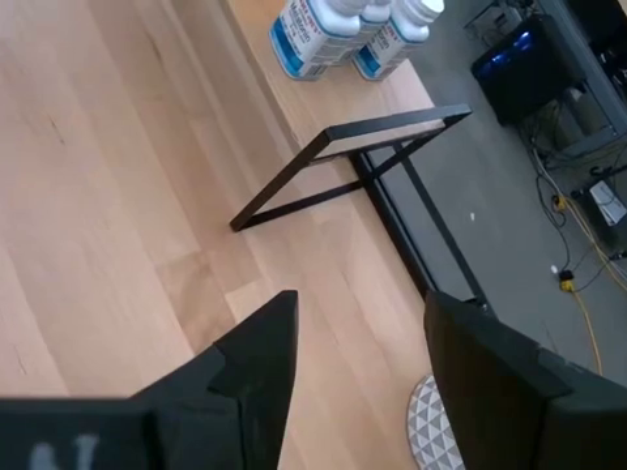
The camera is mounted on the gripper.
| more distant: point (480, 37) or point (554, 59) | point (480, 37) |
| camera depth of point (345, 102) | 0.366m |
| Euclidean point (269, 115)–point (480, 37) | 3.097m |
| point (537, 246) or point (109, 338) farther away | point (537, 246) |
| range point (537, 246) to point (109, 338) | 2.513m |
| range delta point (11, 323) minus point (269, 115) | -0.203m |
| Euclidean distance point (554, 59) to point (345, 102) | 2.708m |
